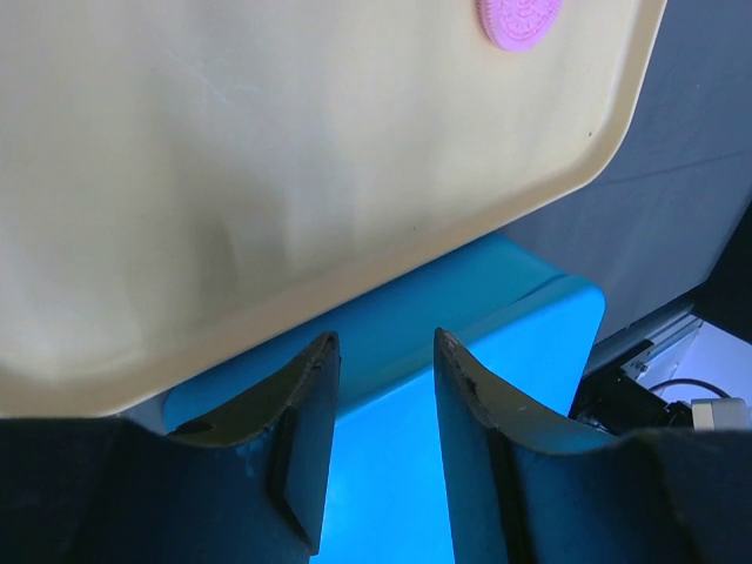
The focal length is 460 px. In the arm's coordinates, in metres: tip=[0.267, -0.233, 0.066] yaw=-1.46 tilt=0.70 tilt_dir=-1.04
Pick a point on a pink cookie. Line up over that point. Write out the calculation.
Pink cookie: pixel (515, 24)
Spot straight below the gripper: (307, 274)
Error right in the picture ≈ 0.094 m
Error up in the picture ≈ 0.083 m
Picture right, in the arm's axes = (cos(yaw), sin(yaw)) = (cos(-1.46), sin(-1.46)) = (0.111, -0.994)
Picture up, in the arm's axes = (-sin(yaw), cos(yaw)) = (0.994, 0.111)
Move = error right × picture right + error up × picture up = 0.094 × (0.111, -0.994) + 0.083 × (0.994, 0.111) = (0.093, -0.084) m
Goal = tip + move = (0.267, -0.233) + (0.093, -0.084) = (0.360, -0.317) m
Length of the move = √(0.093² + (-0.084)²) = 0.125 m
Lined up already (within 0.02 m)? 0.125 ≥ 0.02, so no
